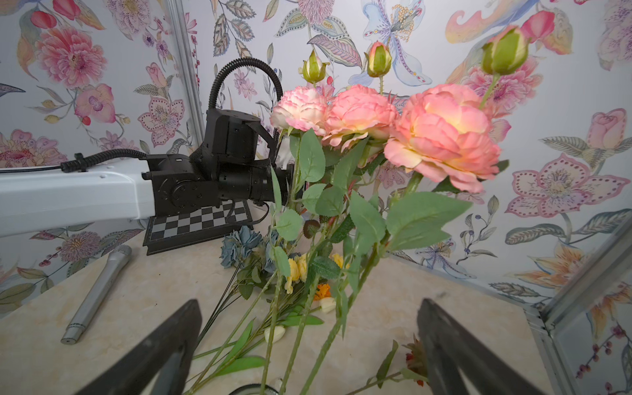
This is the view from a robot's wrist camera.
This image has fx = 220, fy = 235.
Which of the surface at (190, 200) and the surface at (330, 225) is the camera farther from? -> The surface at (190, 200)
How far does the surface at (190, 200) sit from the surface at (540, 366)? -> 756 mm
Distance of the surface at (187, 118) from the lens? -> 841 mm
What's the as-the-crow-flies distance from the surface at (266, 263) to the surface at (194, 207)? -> 271 mm
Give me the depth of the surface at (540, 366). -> 473 mm
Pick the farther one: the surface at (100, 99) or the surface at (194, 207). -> The surface at (100, 99)
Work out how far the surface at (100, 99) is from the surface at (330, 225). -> 755 mm
